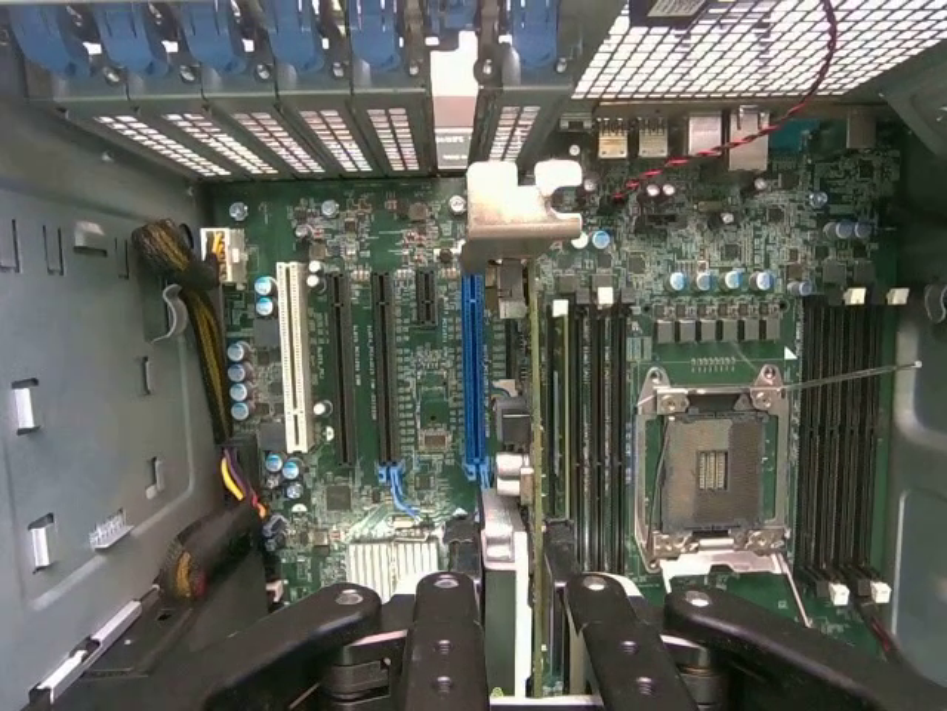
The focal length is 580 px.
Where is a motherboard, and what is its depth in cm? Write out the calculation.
Location: (382, 363)
Opposite edges: (230, 381), (788, 392)
Size in the image = sqrt((788 - 230)^2 + (392 - 381)^2) = 558 px
Actual size ≈ 26.4 cm
Distance from the camera = focal length * actual size / size in the image = 580 * 26.4 / 558 = 27.4 cm
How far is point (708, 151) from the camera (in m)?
0.22
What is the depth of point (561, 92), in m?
0.16
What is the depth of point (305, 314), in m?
0.27
